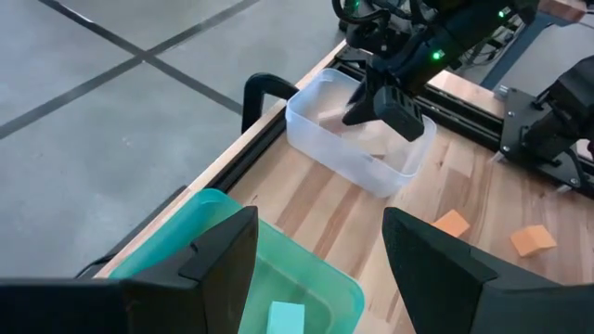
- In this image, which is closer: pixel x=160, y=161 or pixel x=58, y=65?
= pixel x=160, y=161
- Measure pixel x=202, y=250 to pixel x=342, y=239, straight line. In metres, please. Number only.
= 0.30
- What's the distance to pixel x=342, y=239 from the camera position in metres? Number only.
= 0.35
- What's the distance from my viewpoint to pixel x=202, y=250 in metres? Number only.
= 0.07
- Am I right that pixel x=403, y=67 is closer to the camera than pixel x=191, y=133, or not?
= Yes.
